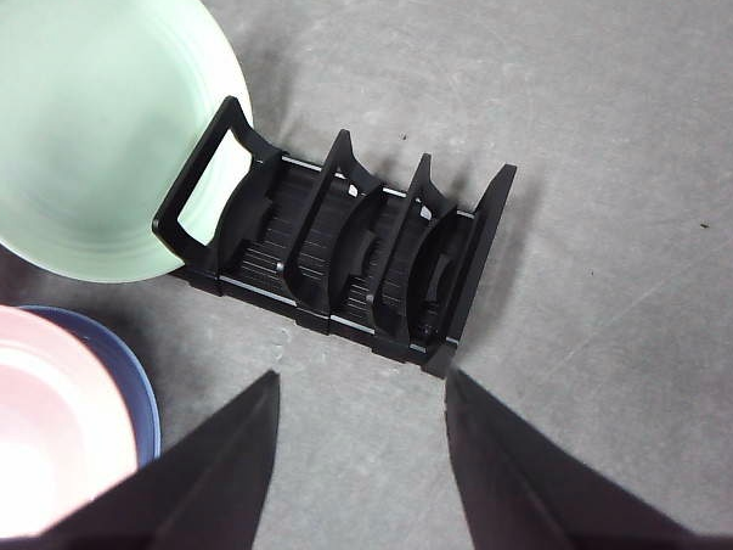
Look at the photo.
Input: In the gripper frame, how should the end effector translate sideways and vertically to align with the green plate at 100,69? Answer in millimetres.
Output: 162 millimetres to the left / 56 millimetres up
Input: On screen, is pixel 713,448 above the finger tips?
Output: no
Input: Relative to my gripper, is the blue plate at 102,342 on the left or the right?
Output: left
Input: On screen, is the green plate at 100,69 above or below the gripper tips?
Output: above
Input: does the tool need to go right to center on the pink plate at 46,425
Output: no
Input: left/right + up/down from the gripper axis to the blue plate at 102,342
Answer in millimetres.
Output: 162 millimetres to the left / 103 millimetres down
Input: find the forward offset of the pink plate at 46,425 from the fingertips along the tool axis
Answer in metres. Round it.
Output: 0.17 metres
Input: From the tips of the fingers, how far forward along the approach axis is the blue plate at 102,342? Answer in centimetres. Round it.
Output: 20 centimetres
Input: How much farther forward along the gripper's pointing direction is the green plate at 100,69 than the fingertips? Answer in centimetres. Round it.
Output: 26 centimetres
